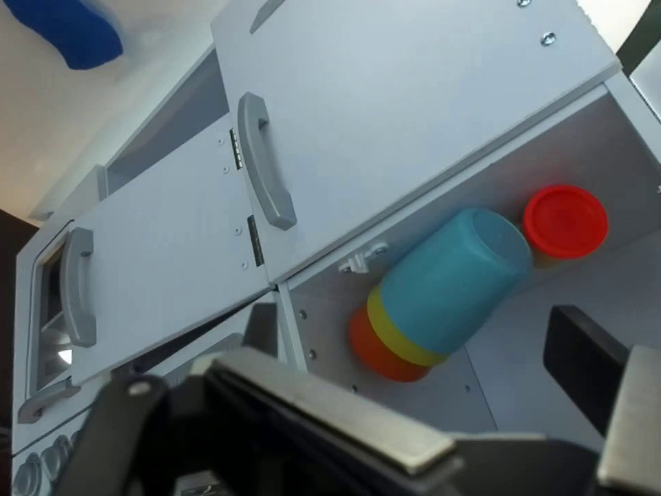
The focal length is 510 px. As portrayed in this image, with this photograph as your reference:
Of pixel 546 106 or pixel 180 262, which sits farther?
pixel 180 262

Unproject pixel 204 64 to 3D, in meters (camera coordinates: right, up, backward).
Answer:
(-0.136, 0.197, -0.540)

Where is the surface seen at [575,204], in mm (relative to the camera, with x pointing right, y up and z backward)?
(163, 29, -339)

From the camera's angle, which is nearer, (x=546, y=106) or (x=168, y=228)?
(x=546, y=106)

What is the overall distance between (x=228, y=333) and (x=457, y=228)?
196 millimetres

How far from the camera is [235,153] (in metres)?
0.445

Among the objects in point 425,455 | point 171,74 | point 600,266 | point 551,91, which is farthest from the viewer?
point 171,74

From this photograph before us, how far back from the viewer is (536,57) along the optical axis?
278 mm

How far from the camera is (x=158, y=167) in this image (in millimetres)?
503

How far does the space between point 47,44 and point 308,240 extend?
1.362 ft

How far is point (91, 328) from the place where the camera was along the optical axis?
47.2 centimetres

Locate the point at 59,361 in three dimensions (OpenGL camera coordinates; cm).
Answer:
(-36.2, -15.2, -66.7)

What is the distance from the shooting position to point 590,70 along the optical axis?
25.9 centimetres

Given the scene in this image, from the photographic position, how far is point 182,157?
487mm

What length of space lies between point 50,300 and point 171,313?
15.21 inches

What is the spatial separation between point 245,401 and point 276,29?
403mm

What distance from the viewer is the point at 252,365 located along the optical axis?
4.23 inches

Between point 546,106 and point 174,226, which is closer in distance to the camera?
point 546,106

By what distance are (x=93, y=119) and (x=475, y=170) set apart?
0.542 metres

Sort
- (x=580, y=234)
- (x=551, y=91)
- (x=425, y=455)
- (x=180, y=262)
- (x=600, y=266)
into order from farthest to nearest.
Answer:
(x=600, y=266), (x=180, y=262), (x=580, y=234), (x=551, y=91), (x=425, y=455)

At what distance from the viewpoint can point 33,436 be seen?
23.82 inches

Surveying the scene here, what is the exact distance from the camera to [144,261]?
1.541 ft

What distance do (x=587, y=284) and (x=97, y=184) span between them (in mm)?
574
